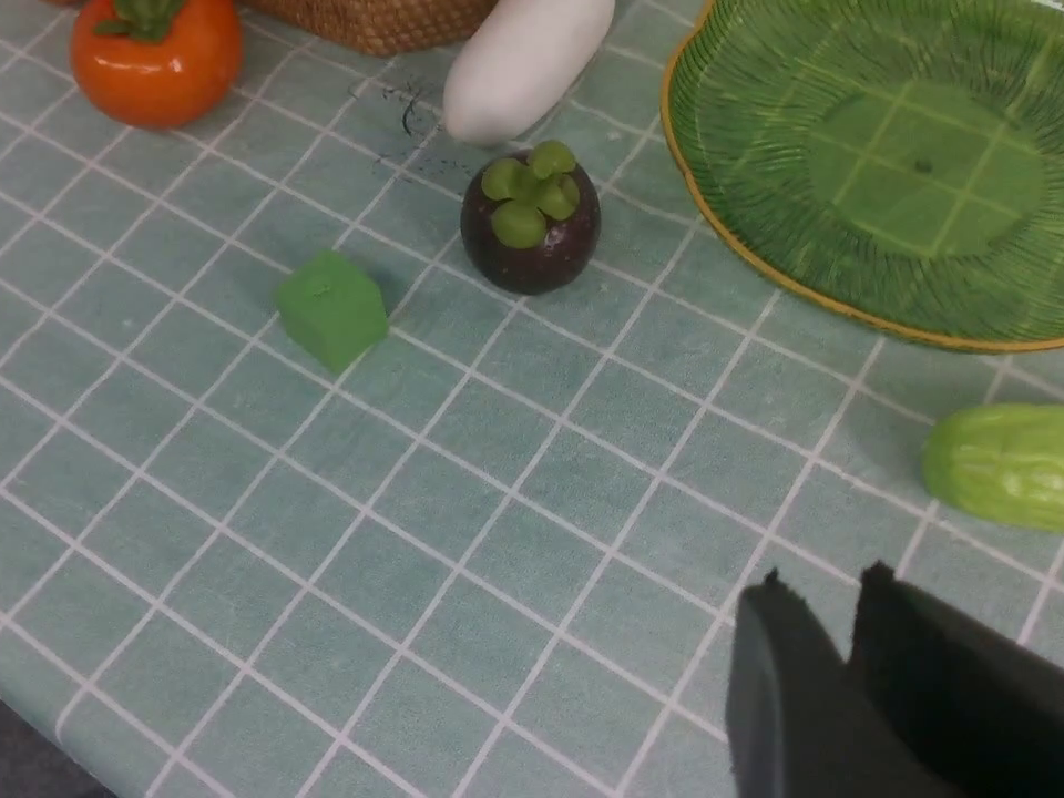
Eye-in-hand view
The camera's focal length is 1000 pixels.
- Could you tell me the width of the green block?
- ~4.5 cm
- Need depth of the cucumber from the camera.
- ~36.3 cm
